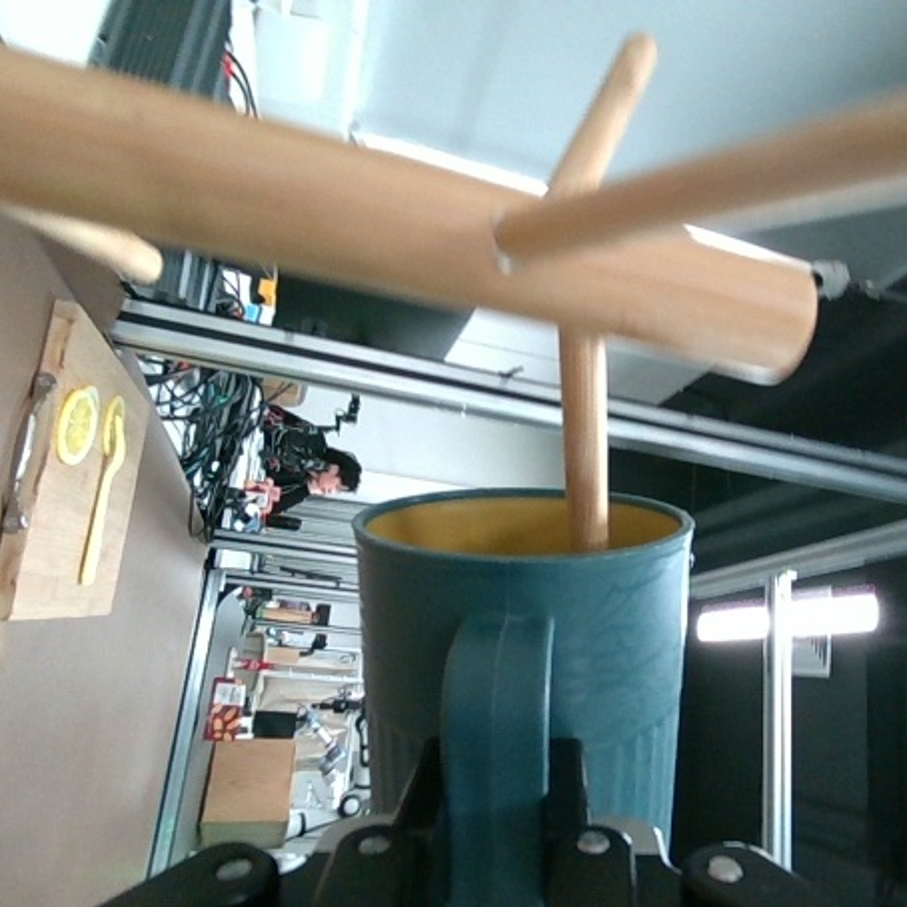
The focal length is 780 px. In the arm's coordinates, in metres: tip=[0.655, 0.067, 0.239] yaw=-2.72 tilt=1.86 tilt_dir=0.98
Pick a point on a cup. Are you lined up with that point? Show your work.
Cup: pixel (524, 640)
Spot straight below the gripper: (501, 781)
Offset right in the picture ≈ 0.035 m
Offset up in the picture ≈ -0.021 m (as if seen from straight overhead; perspective puts the point's pixel above the landing spot)
Picture right, in the arm's axes = (cos(yaw), sin(yaw)) = (cos(-2.72), sin(-2.72)) = (-0.912, -0.409)
Picture up, in the arm's axes = (-sin(yaw), cos(yaw)) = (0.409, -0.912)
Move = offset right × picture right + offset up × picture up = 0.035 × (-0.912, -0.409) + (-0.021) × (0.409, -0.912) = (-0.041, 0.005) m
New position = tip + move = (0.655, 0.067) + (-0.041, 0.005) = (0.614, 0.072) m
Length of the move = √((-0.041)² + 0.005²) = 0.041 m
Lined up (within 0.02 m)? 0.041 ≥ 0.02, so no
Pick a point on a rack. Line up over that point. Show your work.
Rack: pixel (364, 200)
Spot straight below the gripper: (501, 781)
Offset right in the picture ≈ 0.069 m (as if seen from straight overhead; perspective puts the point's pixel left of the landing spot)
Offset up in the picture ≈ -0.085 m (as if seen from straight overhead; perspective puts the point's pixel above the landing spot)
Picture right, in the arm's axes = (cos(yaw), sin(yaw)) = (cos(-2.72), sin(-2.72)) = (-0.912, -0.409)
Picture up, in the arm's axes = (-sin(yaw), cos(yaw)) = (0.409, -0.912)
Move = offset right × picture right + offset up × picture up = 0.069 × (-0.912, -0.409) + (-0.085) × (0.409, -0.912) = (-0.098, 0.049) m
New position = tip + move = (0.655, 0.067) + (-0.098, 0.049) = (0.557, 0.116) m
Length of the move = √((-0.098)² + 0.049²) = 0.110 m
Lined up already (within 0.02 m)? 0.110 ≥ 0.02, so no
